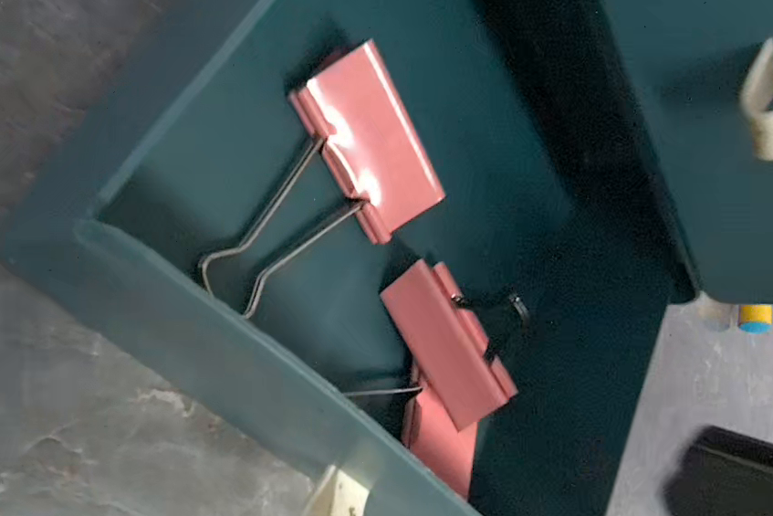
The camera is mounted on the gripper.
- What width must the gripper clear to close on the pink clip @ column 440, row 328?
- 0.024 m.
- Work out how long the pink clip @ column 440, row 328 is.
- 0.052 m.
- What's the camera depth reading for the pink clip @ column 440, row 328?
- 0.201 m.
